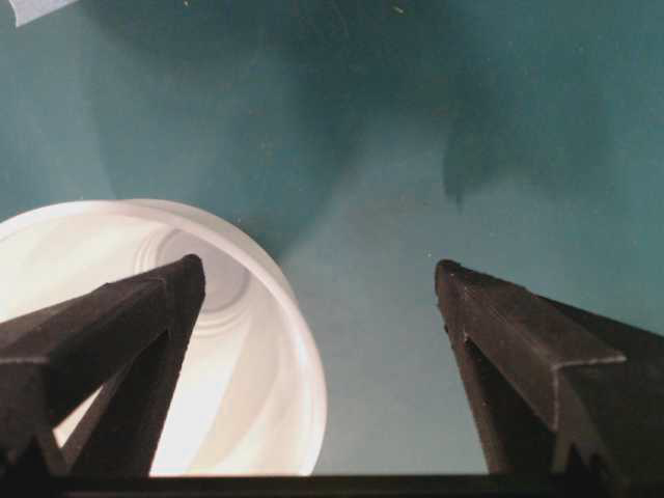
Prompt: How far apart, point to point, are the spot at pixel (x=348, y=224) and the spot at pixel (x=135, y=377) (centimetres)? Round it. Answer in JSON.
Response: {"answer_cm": 10}

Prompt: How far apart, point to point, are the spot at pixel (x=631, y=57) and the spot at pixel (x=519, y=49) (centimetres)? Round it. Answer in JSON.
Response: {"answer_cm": 3}

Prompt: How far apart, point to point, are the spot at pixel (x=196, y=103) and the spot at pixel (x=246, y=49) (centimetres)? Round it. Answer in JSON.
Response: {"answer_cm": 2}

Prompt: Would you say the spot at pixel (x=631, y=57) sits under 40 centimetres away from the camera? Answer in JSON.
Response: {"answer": true}

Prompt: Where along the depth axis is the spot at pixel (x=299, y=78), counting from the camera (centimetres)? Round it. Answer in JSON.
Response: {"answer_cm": 19}

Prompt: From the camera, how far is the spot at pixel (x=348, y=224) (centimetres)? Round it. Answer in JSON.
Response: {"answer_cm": 20}

